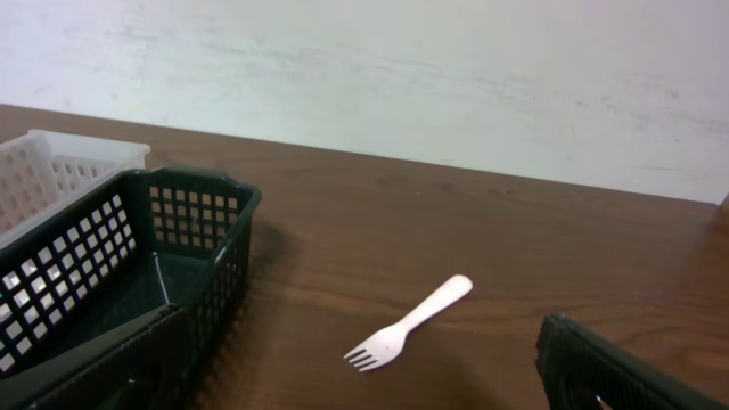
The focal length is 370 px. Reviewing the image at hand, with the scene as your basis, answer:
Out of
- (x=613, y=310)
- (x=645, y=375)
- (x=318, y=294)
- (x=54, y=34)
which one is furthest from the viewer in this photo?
(x=54, y=34)

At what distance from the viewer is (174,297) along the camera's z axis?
307mm

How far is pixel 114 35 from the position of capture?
56.5cm

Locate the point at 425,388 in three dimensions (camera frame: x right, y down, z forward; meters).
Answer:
(0.046, 0.134, 0.266)

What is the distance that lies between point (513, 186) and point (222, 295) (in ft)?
1.524

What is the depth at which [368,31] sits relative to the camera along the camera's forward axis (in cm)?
52.6

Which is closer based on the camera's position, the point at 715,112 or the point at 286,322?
the point at 286,322

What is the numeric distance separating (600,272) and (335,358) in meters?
0.317

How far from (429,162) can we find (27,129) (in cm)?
62.9

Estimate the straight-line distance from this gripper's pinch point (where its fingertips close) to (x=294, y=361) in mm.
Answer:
203

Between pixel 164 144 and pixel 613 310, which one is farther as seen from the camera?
pixel 164 144

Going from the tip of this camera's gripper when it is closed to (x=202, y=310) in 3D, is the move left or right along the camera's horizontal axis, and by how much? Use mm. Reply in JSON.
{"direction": "left", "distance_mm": 102}

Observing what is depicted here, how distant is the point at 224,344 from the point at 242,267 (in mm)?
63

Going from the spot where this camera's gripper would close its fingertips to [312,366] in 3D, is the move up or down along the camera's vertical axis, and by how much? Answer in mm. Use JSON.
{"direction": "down", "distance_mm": 85}

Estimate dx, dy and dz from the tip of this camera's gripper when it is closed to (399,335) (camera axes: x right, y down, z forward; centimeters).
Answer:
(3.2, 7.4, 20.9)

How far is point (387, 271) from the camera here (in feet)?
1.219

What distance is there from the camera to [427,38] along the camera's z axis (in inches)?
20.56

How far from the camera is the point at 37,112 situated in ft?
2.037

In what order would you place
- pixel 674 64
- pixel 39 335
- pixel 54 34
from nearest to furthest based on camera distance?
pixel 39 335
pixel 674 64
pixel 54 34

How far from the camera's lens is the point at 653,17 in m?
0.482

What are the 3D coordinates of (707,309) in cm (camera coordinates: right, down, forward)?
(35.5, 10.8, 37.5)

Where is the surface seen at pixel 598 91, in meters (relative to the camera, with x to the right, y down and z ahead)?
(0.346, -0.163, 0.534)

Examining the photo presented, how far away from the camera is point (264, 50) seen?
21.81 inches

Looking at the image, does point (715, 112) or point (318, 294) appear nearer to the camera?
point (318, 294)

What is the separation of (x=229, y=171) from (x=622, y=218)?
561 millimetres

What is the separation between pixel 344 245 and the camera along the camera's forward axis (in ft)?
1.316

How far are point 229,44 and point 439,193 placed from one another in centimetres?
38.3
